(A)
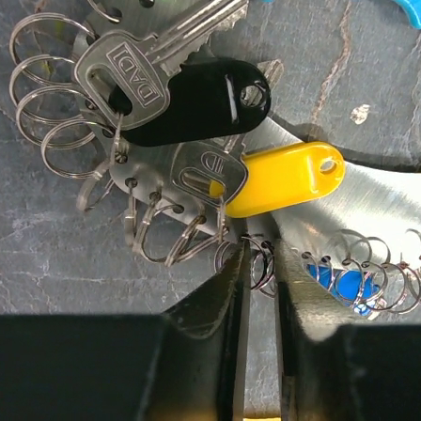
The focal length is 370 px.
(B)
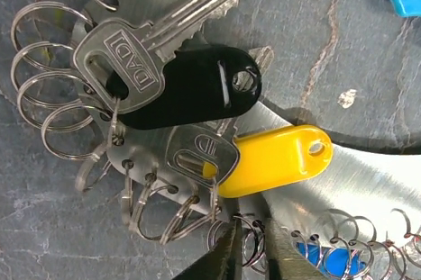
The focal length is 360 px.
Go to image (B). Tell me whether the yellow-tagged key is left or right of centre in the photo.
Right.
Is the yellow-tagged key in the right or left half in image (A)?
Right.
